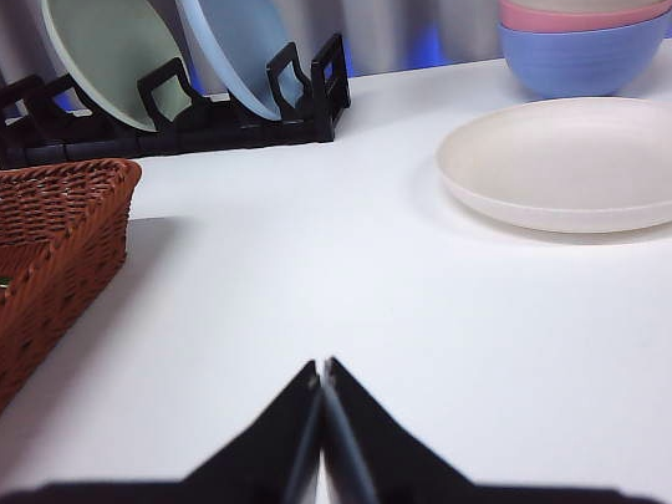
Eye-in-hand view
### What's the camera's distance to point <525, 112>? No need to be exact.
Estimated at 0.48 metres.

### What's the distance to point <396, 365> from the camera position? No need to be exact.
I'd estimate 0.28 metres.

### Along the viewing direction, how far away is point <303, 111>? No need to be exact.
0.58 metres.

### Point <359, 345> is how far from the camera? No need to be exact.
About 0.30 metres.

